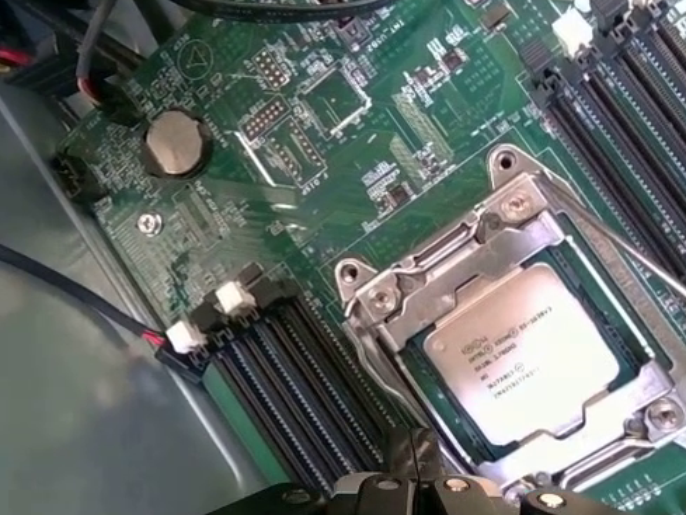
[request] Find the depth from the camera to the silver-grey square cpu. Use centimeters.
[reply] 14.7 centimeters
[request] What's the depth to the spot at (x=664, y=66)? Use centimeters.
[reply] 14.2 centimeters
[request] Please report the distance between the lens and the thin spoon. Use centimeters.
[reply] I can't answer that: there isn't a thin spoon in the photo.
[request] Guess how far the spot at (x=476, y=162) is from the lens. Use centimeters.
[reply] 15.9 centimeters
